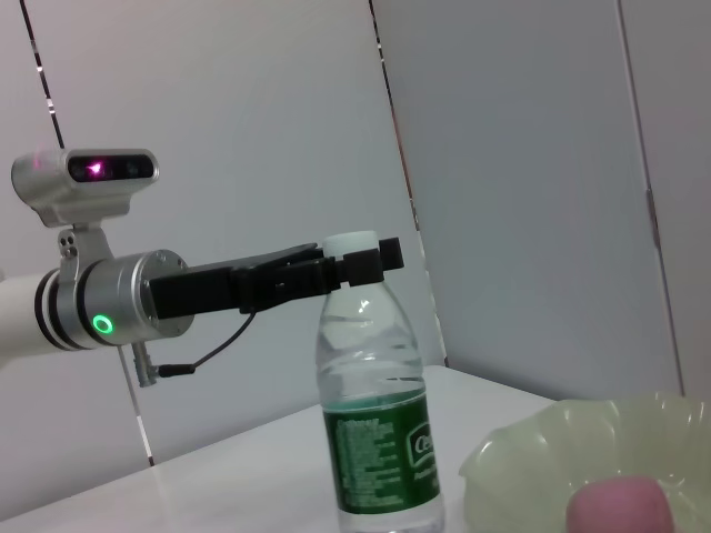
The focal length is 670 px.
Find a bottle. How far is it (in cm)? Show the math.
Position in the image: (369, 363)
Edge pixels: (325, 416), (426, 401)
Apparent size = √((426 - 325)² + (416 - 401)²) = 102 px
Real size ≈ 5.8 cm
Depth = focal length × real size / apparent size = 670 × 5.8 / 102 = 38.1 cm
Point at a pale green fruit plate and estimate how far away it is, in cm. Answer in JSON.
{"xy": [527, 469], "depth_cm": 50.8}
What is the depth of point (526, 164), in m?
0.676
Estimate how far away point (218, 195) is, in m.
0.810
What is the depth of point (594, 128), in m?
0.581
